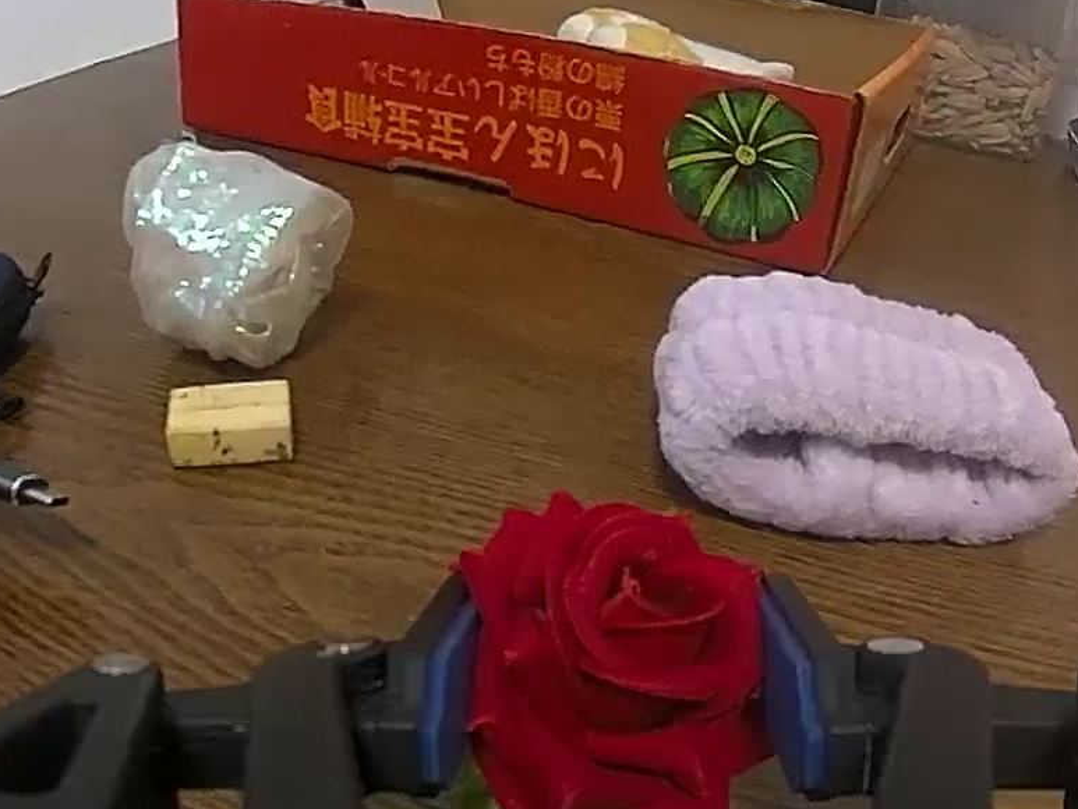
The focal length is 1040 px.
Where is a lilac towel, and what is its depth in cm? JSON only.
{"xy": [838, 409], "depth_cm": 22.6}
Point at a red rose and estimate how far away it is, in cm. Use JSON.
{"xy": [614, 686], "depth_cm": 12.1}
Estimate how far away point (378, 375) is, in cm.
28.8
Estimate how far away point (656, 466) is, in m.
0.261
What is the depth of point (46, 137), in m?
0.462
